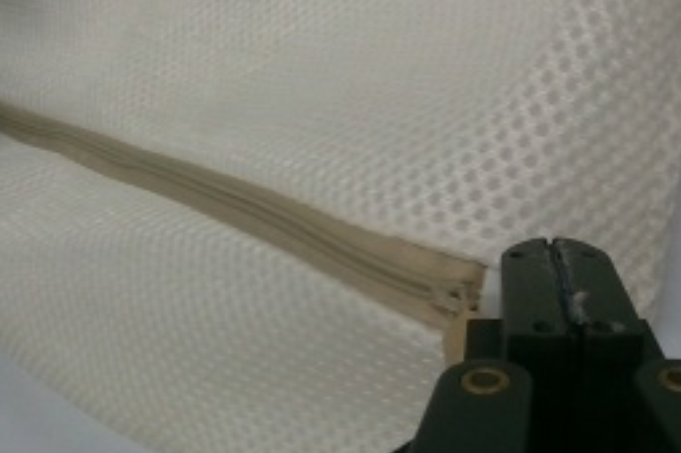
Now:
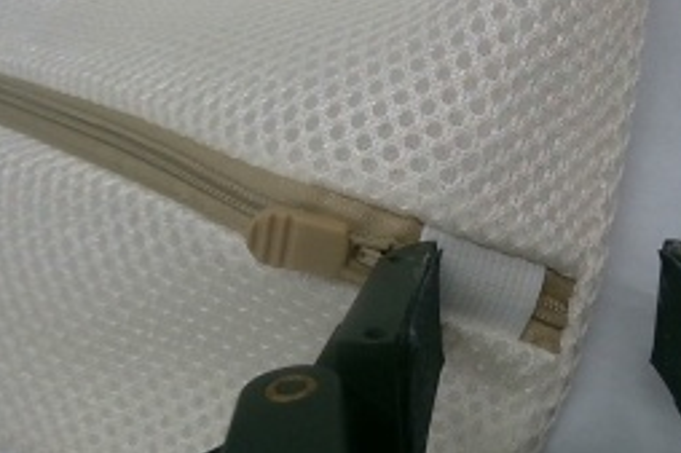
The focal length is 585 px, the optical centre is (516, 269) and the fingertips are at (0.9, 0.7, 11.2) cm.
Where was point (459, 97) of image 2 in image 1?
[515, 154]
